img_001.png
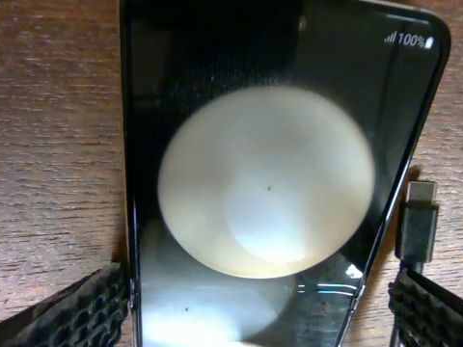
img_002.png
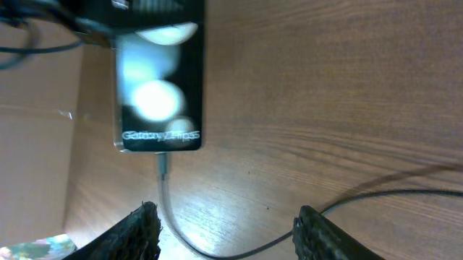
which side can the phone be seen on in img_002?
left
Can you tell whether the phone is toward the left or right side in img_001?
right
